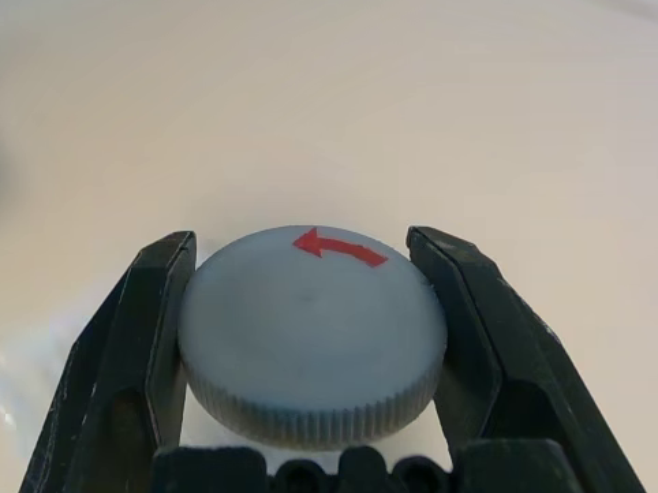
What's the grasp width for the round grey cap?
A) 2 inches B) 3 inches

A

Estimate depth: the round grey cap.
A) 4 inches B) 13 inches C) 2 inches D) 7 inches

A

